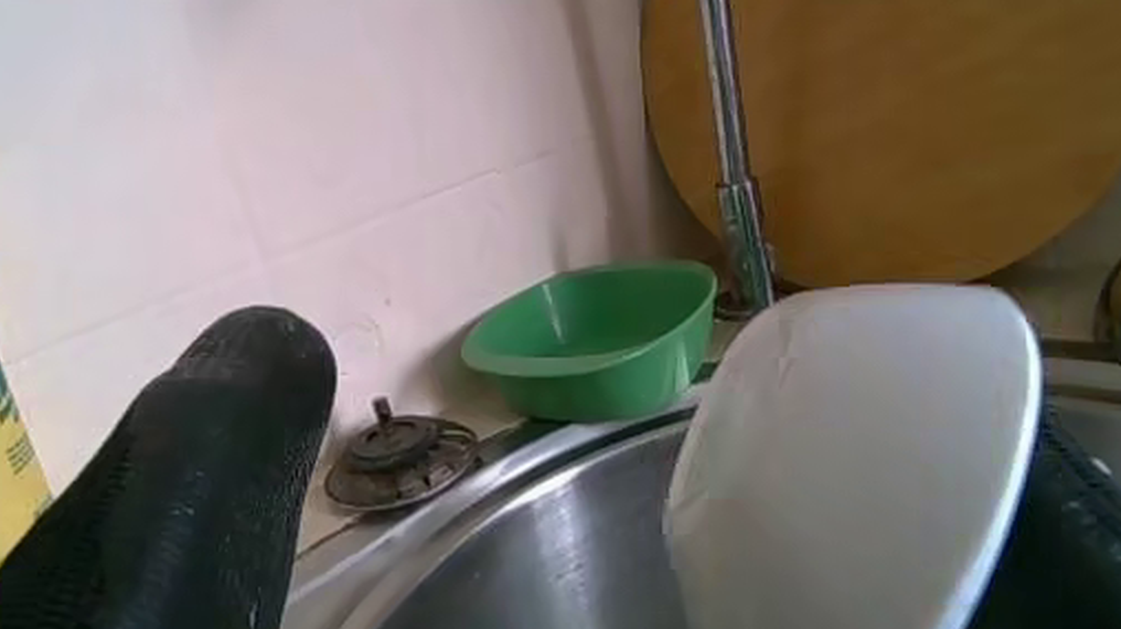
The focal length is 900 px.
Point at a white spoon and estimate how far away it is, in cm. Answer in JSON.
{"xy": [846, 488], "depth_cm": 6.8}
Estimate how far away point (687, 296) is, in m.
0.488
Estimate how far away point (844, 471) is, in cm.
6.9
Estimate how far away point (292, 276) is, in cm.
42.4
